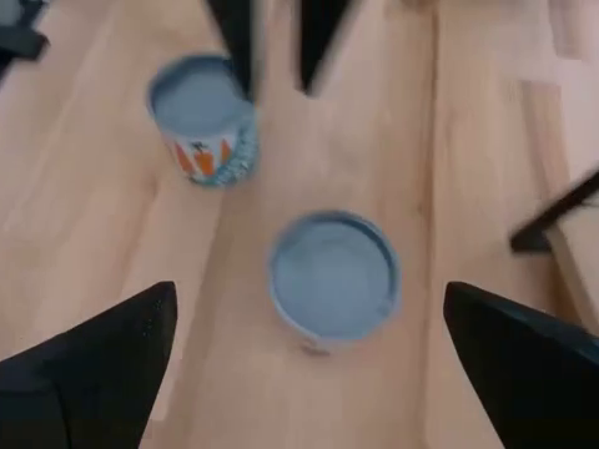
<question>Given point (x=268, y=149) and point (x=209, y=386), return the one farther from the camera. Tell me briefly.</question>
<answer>Point (x=268, y=149) is deeper.</answer>
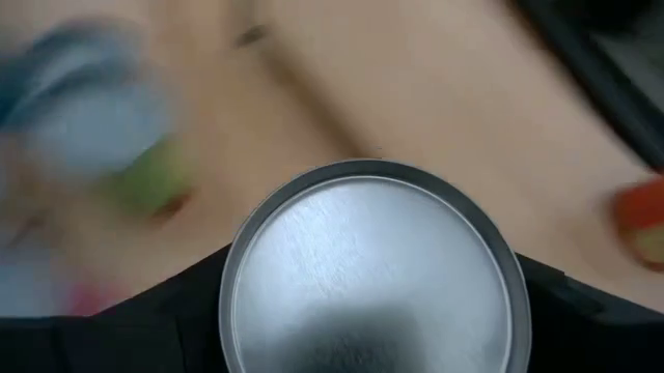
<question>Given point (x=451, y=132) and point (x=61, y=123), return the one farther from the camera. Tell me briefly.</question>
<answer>Point (x=451, y=132) is deeper.</answer>
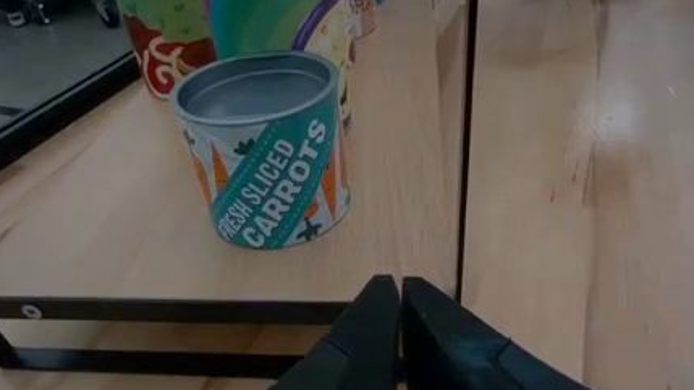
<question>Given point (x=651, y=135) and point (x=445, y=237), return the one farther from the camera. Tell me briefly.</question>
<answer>Point (x=651, y=135) is deeper.</answer>
